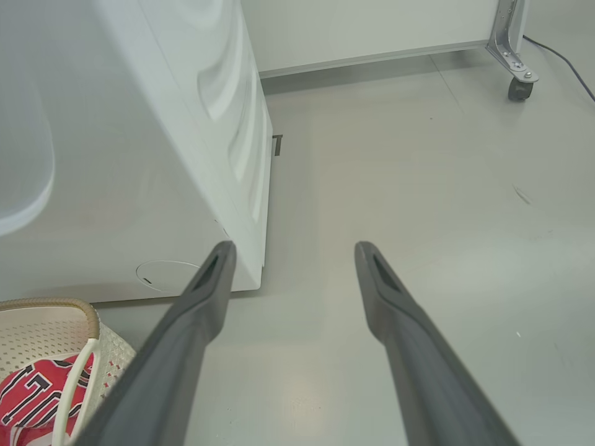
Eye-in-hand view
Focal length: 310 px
Taking depth into account, the caster located at x=518, y=90 and the point at x=356, y=220 are 19.3 inches apart.
From the camera's viewpoint, the farther of the point at x=251, y=364 and the caster located at x=518, y=90 is the caster located at x=518, y=90.
Seen from the camera, the point at x=511, y=339 lies at a depth of 15.4 inches.
The direct distance between the point at x=514, y=330 and the point at x=358, y=97 works out to 25.2 inches.
Straight-line distance, the point at x=188, y=48 to the point at x=321, y=349: 15.4 inches.
The point at x=251, y=364 lies at a distance from the point at x=511, y=339 of about 13.7 inches.
In this image, the depth of the point at x=188, y=48 is roughly 11.9 inches.
From the lens, the point at x=321, y=349 is about 16.3 inches away.
